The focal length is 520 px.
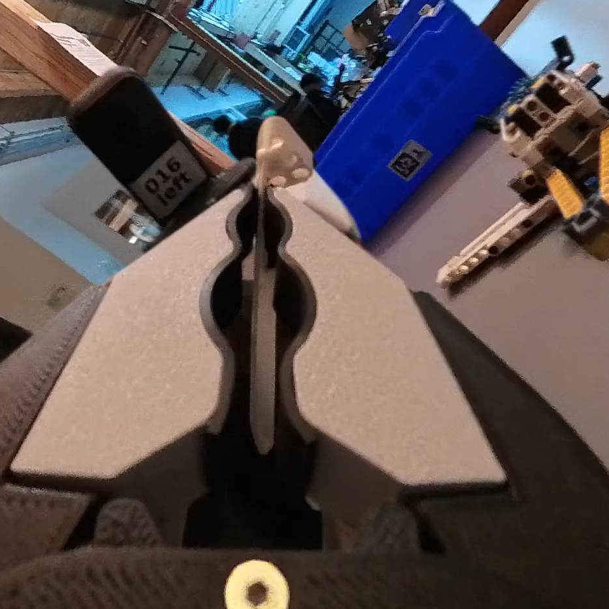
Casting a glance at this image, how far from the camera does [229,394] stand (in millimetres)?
76

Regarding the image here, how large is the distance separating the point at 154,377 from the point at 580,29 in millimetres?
528

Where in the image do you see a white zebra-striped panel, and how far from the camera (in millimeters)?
(281, 154), 141 millimeters

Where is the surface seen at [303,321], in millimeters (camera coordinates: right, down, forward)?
(-1, 2, 99)

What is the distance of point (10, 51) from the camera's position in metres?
1.828

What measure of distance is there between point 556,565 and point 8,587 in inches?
2.23

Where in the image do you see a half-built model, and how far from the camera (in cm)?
[582, 171], 25.3 cm

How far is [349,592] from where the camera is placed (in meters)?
0.055

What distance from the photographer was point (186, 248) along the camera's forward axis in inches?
4.03

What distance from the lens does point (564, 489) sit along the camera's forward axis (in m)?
0.070

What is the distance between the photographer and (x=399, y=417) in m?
0.076

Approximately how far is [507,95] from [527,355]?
361 mm

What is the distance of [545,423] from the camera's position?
77 mm

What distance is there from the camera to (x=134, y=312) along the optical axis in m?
0.088

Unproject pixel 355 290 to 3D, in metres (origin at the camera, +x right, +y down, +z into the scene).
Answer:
(0.009, -0.003, 0.096)
